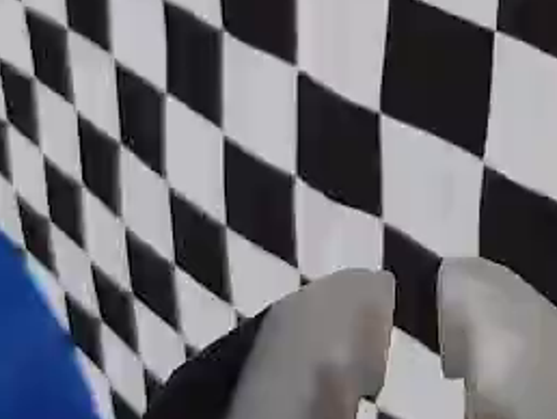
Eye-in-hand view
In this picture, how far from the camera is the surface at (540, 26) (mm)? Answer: Around 148 millimetres
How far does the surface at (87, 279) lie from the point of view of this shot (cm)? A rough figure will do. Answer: Around 29 centimetres
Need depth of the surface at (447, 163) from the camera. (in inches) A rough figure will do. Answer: Around 7 inches
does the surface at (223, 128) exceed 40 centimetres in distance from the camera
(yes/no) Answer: No
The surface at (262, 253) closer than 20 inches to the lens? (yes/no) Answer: Yes
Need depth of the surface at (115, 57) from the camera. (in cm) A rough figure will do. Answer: Around 24 centimetres
